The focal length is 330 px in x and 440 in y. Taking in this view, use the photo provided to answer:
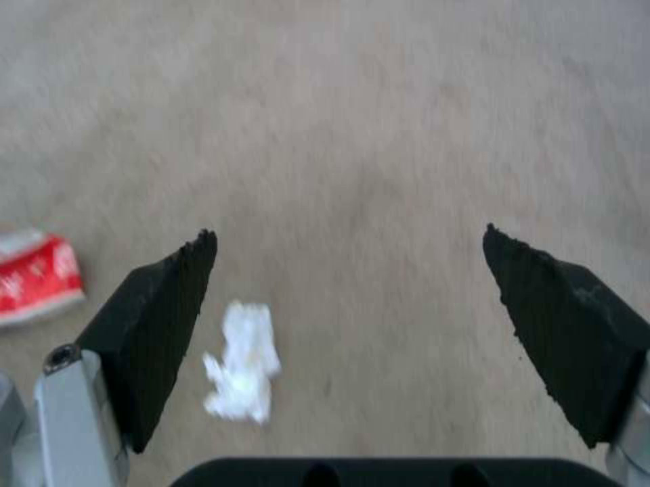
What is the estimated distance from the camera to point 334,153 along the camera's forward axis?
597mm

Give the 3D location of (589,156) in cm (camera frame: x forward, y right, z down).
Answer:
(57.7, 46.1, -11.6)

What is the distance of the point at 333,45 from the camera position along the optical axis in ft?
2.51

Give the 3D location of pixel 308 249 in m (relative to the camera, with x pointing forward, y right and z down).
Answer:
(0.503, -0.027, 0.006)

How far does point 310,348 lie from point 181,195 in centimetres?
30.9

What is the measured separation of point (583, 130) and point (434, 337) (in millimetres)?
452

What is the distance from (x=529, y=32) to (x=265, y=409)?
2.770 ft

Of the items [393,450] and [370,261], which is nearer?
[393,450]

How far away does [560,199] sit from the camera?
20.98 inches

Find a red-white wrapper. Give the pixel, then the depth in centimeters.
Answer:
[33, 276], 46.0 centimeters

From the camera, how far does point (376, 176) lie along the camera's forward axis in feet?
1.87

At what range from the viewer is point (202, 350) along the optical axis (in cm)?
43.2

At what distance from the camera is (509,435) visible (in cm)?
37.3

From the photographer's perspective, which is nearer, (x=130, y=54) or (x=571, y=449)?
(x=571, y=449)

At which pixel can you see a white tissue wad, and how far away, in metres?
(242, 361), 0.400 metres

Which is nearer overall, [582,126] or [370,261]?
[370,261]

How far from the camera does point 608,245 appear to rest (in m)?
0.49

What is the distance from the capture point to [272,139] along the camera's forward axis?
2.033 feet

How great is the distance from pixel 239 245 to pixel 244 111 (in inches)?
10.04
